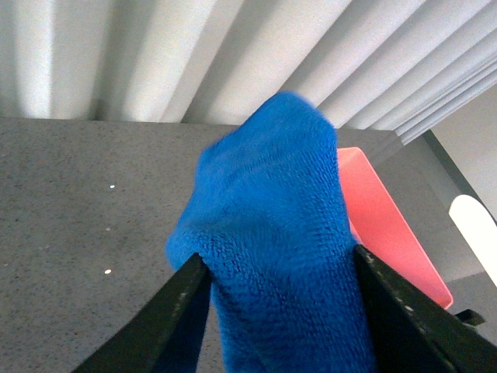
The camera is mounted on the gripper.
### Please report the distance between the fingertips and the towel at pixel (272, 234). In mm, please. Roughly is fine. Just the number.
7

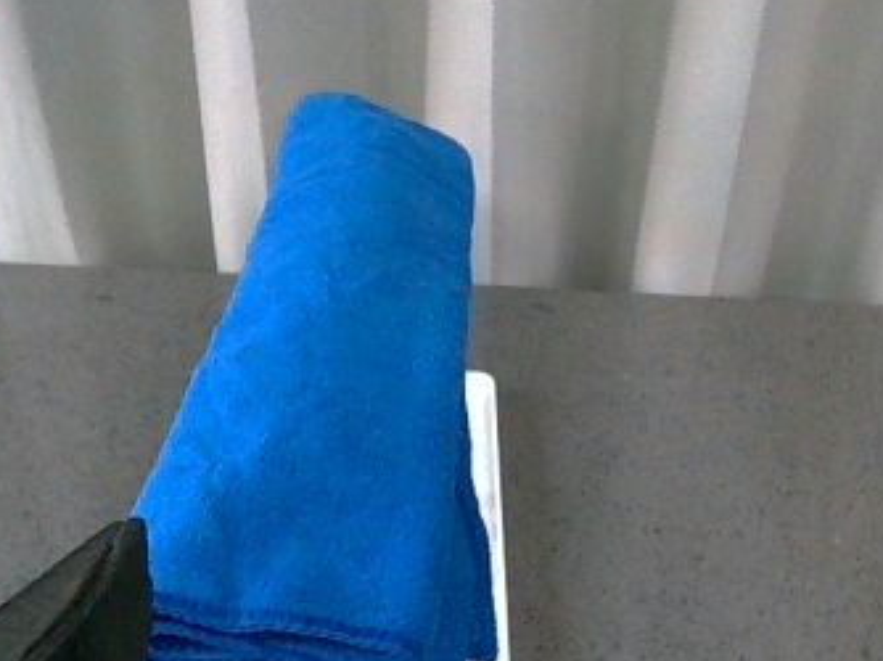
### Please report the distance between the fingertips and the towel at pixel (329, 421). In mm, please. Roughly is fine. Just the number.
243

